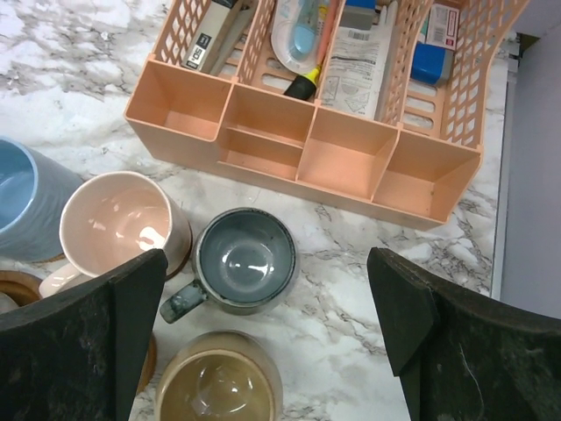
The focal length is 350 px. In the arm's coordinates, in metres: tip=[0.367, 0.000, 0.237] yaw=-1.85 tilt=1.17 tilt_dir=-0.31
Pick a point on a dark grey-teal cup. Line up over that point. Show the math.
Dark grey-teal cup: at (246, 267)
Going straight down, the gripper lands at: (255, 288)
Offset right in the image ≈ -0.009 m
Offset up in the image ≈ 0.021 m
Image right, in the arm's axes = (cos(yaw), sin(yaw)) = (cos(-1.85), sin(-1.85)) = (-0.276, -0.961)
Image up, in the arm's axes = (-sin(yaw), cos(yaw)) = (0.961, -0.276)
Move = offset right · image right + offset up · image up = -0.009 · (-0.276, -0.961) + 0.021 · (0.961, -0.276) = (0.023, 0.003) m
New position = tip + move = (0.367, 0.000) + (0.023, 0.003) = (0.390, 0.003) m
Length of the move = √(0.023² + 0.003²) = 0.023 m
Lined up before the move (within 0.02 m)? 0.023 ≥ 0.02, so no
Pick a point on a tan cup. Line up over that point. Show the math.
Tan cup: at (223, 377)
Going straight down, the gripper lands at: (255, 288)
Offset right in the image ≈ -0.030 m
Offset up in the image ≈ -0.083 m
Image right, in the arm's axes = (cos(yaw), sin(yaw)) = (cos(-1.85), sin(-1.85)) = (-0.276, -0.961)
Image up, in the arm's axes = (-sin(yaw), cos(yaw)) = (0.961, -0.276)
Move = offset right · image right + offset up · image up = -0.030 · (-0.276, -0.961) + (-0.083) · (0.961, -0.276) = (-0.071, 0.052) m
New position = tip + move = (0.367, 0.000) + (-0.071, 0.052) = (0.296, 0.052) m
Length of the move = √((-0.071)² + 0.052²) = 0.088 m
Lined up before the move (within 0.02 m)? 0.088 ≥ 0.02, so no
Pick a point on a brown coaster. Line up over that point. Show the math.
Brown coaster: at (151, 367)
Going straight down, the gripper lands at: (255, 288)
Offset right in the image ≈ -0.099 m
Offset up in the image ≈ -0.074 m
Image right, in the arm's axes = (cos(yaw), sin(yaw)) = (cos(-1.85), sin(-1.85)) = (-0.276, -0.961)
Image up, in the arm's axes = (-sin(yaw), cos(yaw)) = (0.961, -0.276)
Move = offset right · image right + offset up · image up = -0.099 · (-0.276, -0.961) + (-0.074) · (0.961, -0.276) = (-0.044, 0.116) m
New position = tip + move = (0.367, 0.000) + (-0.044, 0.116) = (0.323, 0.116) m
Length of the move = √((-0.044)² + 0.116²) = 0.124 m
Lined up before the move (within 0.02 m)? 0.124 ≥ 0.02, so no
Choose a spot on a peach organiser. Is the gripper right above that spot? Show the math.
Peach organiser: at (195, 113)
Going straight down, the gripper lands at: (255, 288)
Offset right in the image ≈ -0.071 m
Offset up in the image ≈ 0.193 m
Image right, in the arm's axes = (cos(yaw), sin(yaw)) = (cos(-1.85), sin(-1.85)) = (-0.276, -0.961)
Image up, in the arm's axes = (-sin(yaw), cos(yaw)) = (0.961, -0.276)
Move = offset right · image right + offset up · image up = -0.071 · (-0.276, -0.961) + 0.193 · (0.961, -0.276) = (0.205, 0.015) m
New position = tip + move = (0.367, 0.000) + (0.205, 0.015) = (0.572, 0.015) m
Length of the move = √(0.205² + 0.015²) = 0.206 m
Lined up (within 0.02 m)? 0.206 ≥ 0.02, so no
